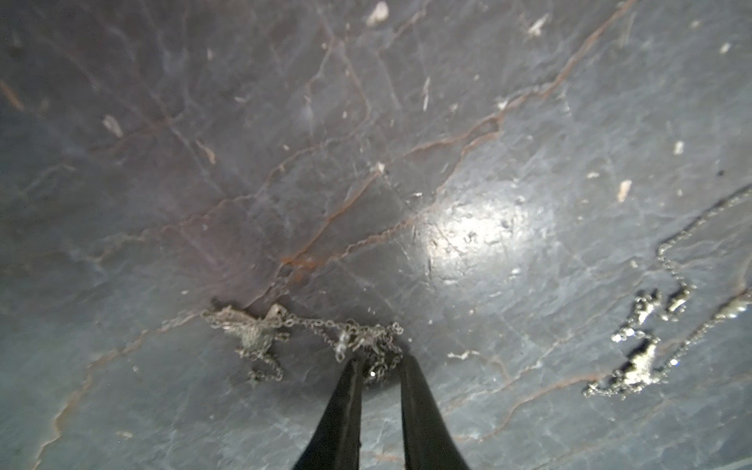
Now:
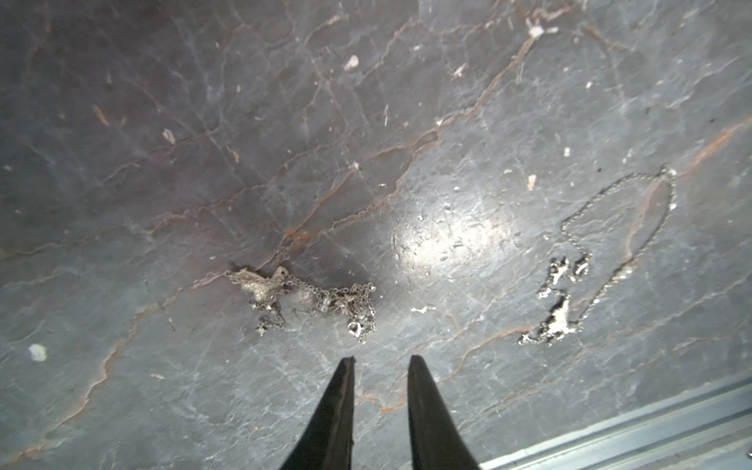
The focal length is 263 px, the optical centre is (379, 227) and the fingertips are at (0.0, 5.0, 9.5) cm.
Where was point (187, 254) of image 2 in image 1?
[150, 288]
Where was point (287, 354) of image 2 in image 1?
[288, 408]
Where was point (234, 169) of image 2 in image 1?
[209, 173]
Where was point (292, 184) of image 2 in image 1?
[291, 193]
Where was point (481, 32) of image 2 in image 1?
out of view
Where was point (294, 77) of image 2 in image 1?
[292, 37]
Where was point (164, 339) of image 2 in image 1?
[129, 391]
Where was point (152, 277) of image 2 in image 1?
[106, 316]
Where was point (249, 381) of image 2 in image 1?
[240, 439]
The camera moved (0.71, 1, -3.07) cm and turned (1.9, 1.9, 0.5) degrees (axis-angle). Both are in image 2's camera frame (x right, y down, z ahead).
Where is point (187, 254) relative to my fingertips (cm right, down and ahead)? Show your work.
Same point in image 1: (150, 288)
Lens distortion: small
Corrected for the turn = (150, 288) rotated by (-1.9, -1.9, -0.5) degrees = (133, 301)
Disparity in x = 133 - 187 = -54 px
Pixels from centre = 133 - 379 = -246 px
Depth = (focal length · move right - pixels from centre · move ahead) / disparity = (263 · 0.71 - (-246) · (-3.07)) / (-54) = (186.73 - 755.22) / (-54) = -568.49 / (-54) = 10.5 cm
Right of the camera = (x - centre x) · depth / focal length = (187 - 379) · 10.5 / 263 = -7.7 cm
Down from the camera = (y - centre y) · depth / focal length = (254 - 227) · 10.5 / 263 = 1.1 cm
From the fingertips = (right, down, depth) - fingertips = (-7.7, 1.1, 10.5) - (0.0, 5.0, 9.5) = (-7.7, -3.9, 1.0) cm
If I closed now, would that point be between the fingertips? no
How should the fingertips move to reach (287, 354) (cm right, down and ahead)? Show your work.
Same point in image 1: (288, 408)
Lens distortion: small
Corrected for the turn = (288, 408) rotated by (-1.9, -1.9, -0.5) degrees = (277, 424)
Disparity in y = 424 - 354 = 70 px
Pixels from centre = 424 - 227 = 197 px
Depth = (focal length · move down - pixels from centre · move ahead) / disparity = (263 · 1 - 197 · (-3.07)) / 70 = (263 - (-604.79)) / 70 = 867.79 / 70 = 12.4 cm
Right of the camera ≈ -4.3 cm
Down from the camera ≈ 5.6 cm
From the fingertips = (right, down, depth) - fingertips = (-4.3, 5.6, 12.4) - (0.0, 5.0, 9.5) = (-4.3, 0.6, 2.9) cm
If I closed now, would that point be between the fingertips? no
